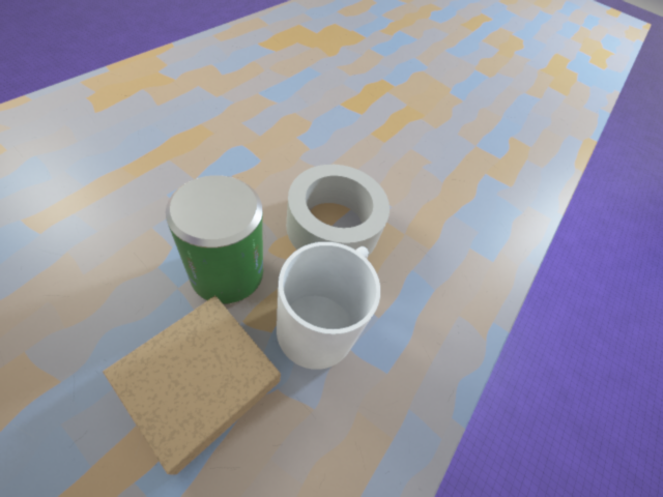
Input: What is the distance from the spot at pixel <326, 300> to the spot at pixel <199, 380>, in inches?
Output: 5.6 inches
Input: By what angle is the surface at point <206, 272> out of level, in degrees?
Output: 90°
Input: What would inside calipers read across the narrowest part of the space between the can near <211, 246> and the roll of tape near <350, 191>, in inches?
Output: 1.6 inches
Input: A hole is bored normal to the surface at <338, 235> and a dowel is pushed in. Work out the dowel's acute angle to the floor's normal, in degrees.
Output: 0°
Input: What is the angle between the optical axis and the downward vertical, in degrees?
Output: 35°
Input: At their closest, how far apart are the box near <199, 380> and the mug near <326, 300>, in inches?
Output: 0.8 inches
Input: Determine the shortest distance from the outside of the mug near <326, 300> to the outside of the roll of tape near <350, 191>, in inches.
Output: 0.8 inches
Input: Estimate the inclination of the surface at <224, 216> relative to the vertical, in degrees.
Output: 90°
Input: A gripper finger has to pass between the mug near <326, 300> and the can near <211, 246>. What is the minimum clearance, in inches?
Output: 1.3 inches
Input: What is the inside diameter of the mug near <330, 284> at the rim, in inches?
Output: 2.9 inches
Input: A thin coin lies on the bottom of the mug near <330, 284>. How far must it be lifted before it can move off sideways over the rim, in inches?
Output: 3.7 inches
